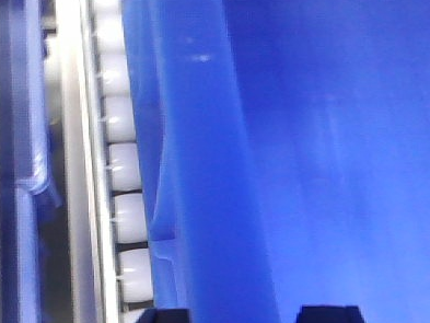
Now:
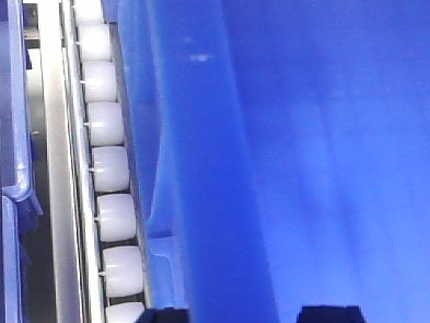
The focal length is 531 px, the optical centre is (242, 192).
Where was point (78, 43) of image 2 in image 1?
[94, 34]
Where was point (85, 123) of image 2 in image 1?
[102, 118]
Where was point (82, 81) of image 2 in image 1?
[98, 75]
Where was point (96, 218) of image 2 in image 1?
[113, 219]
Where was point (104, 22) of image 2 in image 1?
[120, 12]
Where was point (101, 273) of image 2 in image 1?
[118, 277]
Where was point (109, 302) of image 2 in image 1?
[128, 308]
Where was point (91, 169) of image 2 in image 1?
[108, 167]
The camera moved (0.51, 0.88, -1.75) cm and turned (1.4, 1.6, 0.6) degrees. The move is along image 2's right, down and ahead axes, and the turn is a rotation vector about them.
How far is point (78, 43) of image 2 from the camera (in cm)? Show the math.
In image 1: (94, 34)
Lens distortion: small
Without the rotation = (94, 34) rotated by (-1.4, -1.6, -0.6) degrees = (77, 48)
Disparity in y = 48 − 43 = 5 px, too small to triangulate
Estimated depth ≈ 38.7 cm
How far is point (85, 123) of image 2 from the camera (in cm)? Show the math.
In image 1: (102, 118)
Lens distortion: small
Without the rotation = (102, 118) rotated by (-1.4, -1.6, -0.6) degrees = (86, 132)
Disparity in y = 132 − 123 = 9 px, too small to triangulate
Estimated depth ≈ 36.9 cm
